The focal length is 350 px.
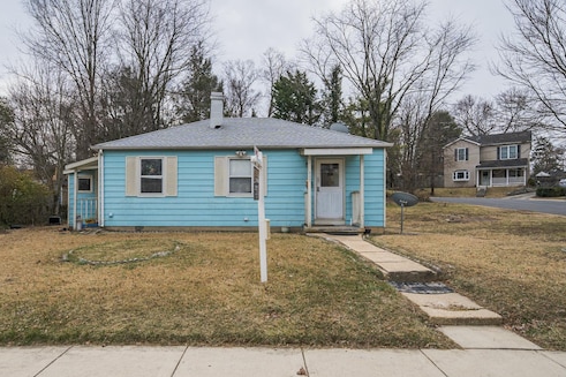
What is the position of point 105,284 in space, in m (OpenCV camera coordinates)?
(-2.62, 1.41, 4.89)

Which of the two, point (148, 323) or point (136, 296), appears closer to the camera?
point (148, 323)

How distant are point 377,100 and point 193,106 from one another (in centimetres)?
1277

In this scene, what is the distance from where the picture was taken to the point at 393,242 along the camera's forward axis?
9.25 meters

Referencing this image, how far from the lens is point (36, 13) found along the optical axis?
16.6 metres

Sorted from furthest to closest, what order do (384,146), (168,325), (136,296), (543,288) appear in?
(384,146), (543,288), (136,296), (168,325)

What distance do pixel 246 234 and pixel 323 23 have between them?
696 inches

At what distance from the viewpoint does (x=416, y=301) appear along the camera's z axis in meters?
4.66

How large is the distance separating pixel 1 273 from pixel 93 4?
16.6m

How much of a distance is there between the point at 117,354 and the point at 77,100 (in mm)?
18295

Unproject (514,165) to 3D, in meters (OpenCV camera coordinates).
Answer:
(26.30, -2.49, 42.89)

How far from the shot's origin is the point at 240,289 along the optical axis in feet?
15.6

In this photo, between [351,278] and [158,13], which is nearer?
[351,278]

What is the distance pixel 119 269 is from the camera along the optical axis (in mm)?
5735

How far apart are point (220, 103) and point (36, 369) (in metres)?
11.4

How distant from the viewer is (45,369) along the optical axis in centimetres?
273

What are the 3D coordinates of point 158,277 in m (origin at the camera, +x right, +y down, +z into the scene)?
(-1.96, 1.39, 5.27)

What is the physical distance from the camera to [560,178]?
4296 cm

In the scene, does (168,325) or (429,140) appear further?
(429,140)

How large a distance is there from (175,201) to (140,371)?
28.9 feet

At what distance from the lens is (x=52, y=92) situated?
16.9 metres

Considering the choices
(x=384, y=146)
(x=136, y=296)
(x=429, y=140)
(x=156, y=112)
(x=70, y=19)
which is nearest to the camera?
(x=136, y=296)

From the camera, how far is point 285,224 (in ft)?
37.2
